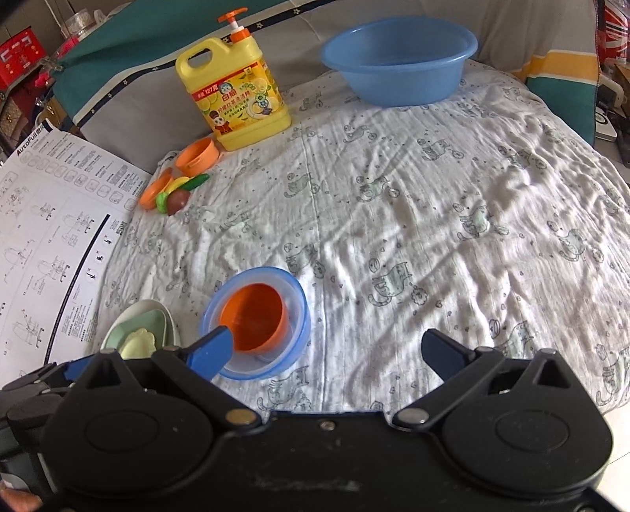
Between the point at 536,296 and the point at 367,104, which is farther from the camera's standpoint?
the point at 367,104

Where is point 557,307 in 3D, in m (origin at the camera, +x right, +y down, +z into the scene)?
(0.194, 0.040, 0.187)

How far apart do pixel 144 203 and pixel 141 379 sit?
0.567 m

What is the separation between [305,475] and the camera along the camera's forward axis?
0.041 meters

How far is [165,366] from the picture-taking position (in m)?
0.074

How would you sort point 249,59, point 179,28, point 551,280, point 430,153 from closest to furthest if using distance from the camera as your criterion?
point 551,280
point 430,153
point 249,59
point 179,28

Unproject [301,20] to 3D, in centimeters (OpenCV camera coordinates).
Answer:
(-5.3, -50.5, 46.3)

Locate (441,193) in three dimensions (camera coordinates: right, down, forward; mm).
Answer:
(127, -74, 298)

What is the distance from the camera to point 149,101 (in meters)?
0.560

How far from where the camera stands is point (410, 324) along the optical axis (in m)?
0.231

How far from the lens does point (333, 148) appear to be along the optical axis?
416 mm

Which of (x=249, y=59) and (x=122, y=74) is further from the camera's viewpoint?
(x=122, y=74)

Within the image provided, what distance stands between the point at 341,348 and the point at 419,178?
8.36 inches

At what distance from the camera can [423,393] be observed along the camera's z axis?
19.3 cm

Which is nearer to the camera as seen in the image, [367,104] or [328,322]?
[328,322]

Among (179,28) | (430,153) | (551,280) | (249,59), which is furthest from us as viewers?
(179,28)

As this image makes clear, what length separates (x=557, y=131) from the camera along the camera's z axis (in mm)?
290

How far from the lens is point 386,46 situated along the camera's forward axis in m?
0.485

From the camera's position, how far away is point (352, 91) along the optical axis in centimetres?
50.3

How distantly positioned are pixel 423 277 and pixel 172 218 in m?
0.430

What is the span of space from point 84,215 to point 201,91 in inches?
16.46

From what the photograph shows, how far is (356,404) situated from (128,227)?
60.0 centimetres

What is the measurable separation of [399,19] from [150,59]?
589 millimetres
